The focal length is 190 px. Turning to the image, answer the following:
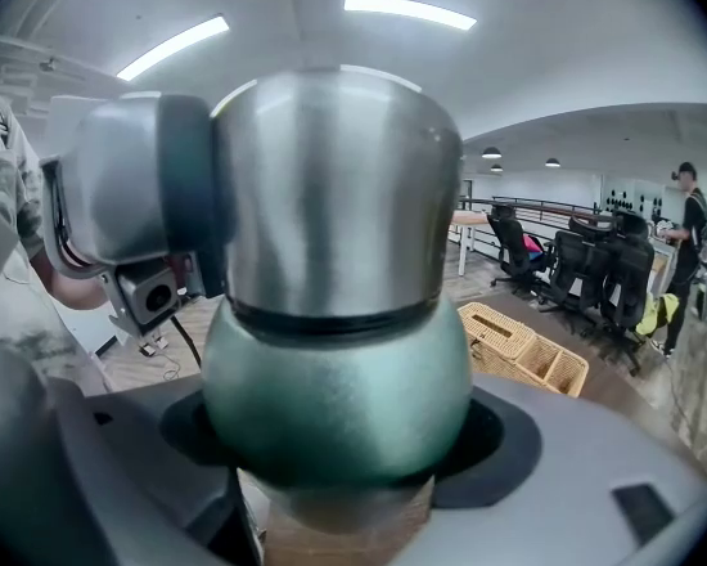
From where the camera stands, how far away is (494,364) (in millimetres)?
352

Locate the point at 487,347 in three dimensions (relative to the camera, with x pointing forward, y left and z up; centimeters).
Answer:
(35.6, -28.0, -13.6)

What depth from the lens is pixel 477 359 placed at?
1.290ft

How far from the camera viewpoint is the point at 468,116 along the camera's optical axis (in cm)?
281.3

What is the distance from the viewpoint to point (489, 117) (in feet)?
7.846

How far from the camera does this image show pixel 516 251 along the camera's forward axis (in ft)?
5.597

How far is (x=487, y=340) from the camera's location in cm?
36.0

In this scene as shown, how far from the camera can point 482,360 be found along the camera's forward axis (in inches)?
14.97

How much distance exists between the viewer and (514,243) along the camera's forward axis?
1.663 metres

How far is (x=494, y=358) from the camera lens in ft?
1.143
